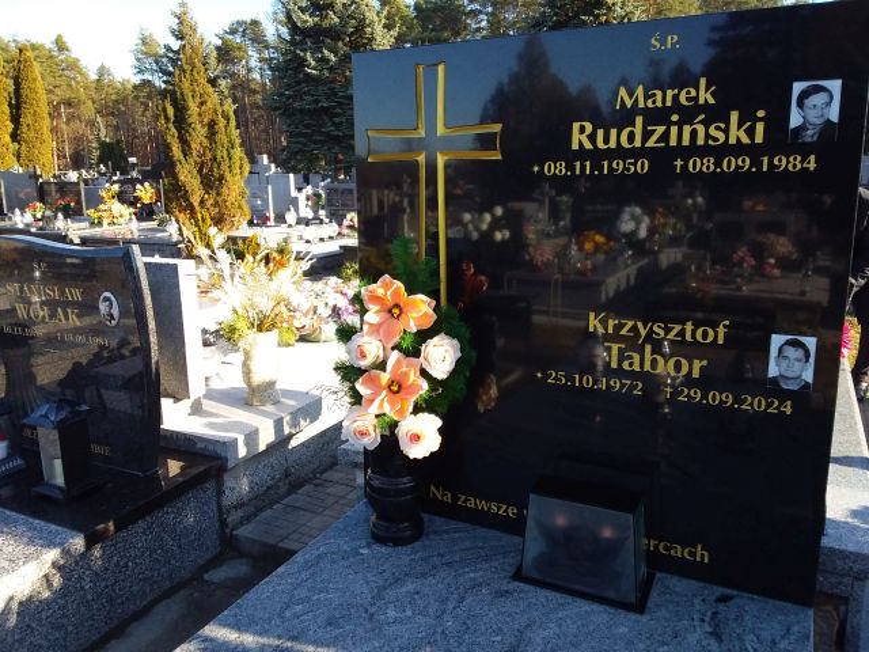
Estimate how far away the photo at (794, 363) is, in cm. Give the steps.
Opposite edges: (791, 335), (791, 390)
True size ≈ 11.7 cm
Size in pixels = 390 − 335 = 55 px
Focal length ≈ 700 px
Depth = focal length × true size ÷ size in pixels = 700 × 11.7 ÷ 55 = 148.9 cm
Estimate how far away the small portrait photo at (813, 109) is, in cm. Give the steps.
Opposite edges: (813, 82), (813, 143)
True size ≈ 12.2 cm
Size in pixels = 143 − 82 = 61 px
Depth = focal length × true size ÷ size in pixels = 700 × 12.2 ÷ 61 = 140.0 cm
